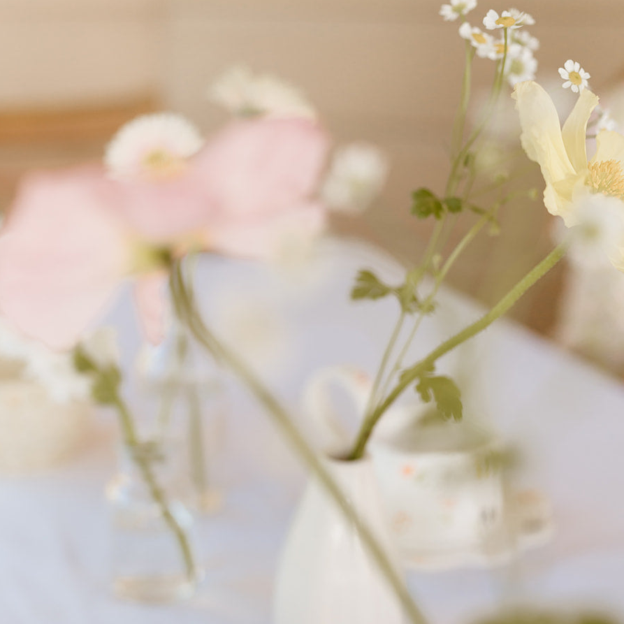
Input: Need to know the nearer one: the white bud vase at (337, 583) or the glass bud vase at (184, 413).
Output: The white bud vase
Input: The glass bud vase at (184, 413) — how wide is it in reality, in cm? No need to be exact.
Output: 5 centimeters
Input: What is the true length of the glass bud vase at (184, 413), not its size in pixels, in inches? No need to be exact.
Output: 5 inches
